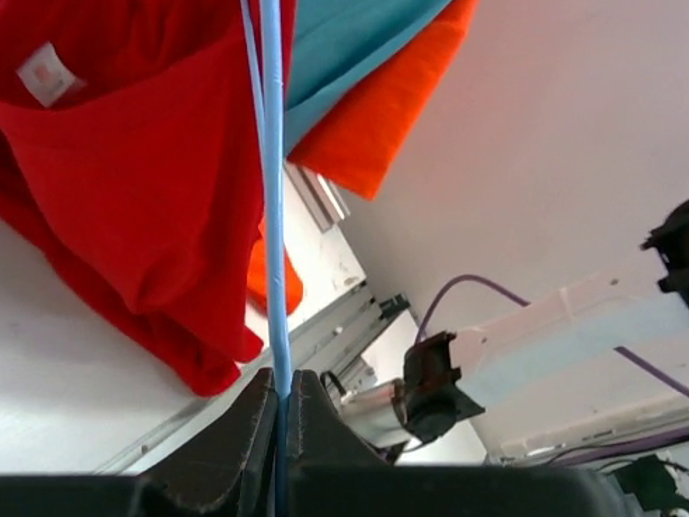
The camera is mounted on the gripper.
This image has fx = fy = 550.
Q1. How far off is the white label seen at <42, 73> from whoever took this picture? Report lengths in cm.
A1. 31.2 centimetres

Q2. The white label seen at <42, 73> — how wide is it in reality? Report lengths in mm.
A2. 25 millimetres

